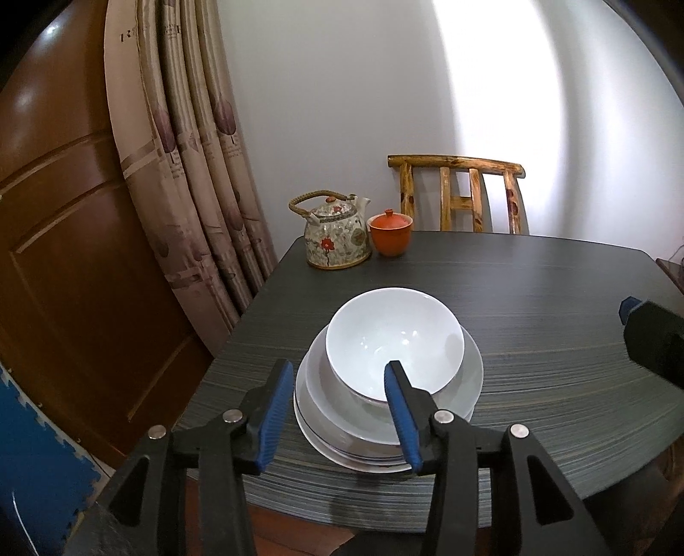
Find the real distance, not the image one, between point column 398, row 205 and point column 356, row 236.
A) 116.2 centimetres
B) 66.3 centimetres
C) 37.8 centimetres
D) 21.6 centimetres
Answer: C)
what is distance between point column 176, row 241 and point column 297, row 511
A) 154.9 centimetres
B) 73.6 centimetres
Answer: B)
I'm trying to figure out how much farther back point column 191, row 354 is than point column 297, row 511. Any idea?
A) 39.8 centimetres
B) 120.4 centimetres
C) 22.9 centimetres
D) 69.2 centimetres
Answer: D)
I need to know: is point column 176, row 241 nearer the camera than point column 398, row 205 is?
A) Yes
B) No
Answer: A)
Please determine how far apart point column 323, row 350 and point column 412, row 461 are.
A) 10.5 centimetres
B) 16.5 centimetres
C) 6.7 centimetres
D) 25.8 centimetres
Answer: B)
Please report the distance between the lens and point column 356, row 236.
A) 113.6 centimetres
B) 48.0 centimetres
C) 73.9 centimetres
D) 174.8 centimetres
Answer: B)
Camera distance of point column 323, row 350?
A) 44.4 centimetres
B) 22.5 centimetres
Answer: B)
